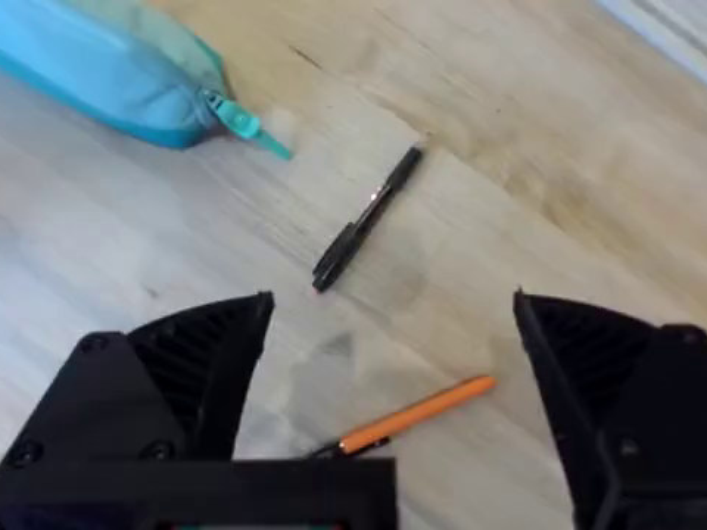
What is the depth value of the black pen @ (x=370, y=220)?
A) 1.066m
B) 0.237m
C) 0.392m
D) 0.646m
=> C) 0.392m
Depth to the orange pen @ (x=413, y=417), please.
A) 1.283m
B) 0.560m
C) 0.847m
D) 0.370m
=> D) 0.370m
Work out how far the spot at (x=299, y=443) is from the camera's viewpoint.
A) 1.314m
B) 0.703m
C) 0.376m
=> C) 0.376m
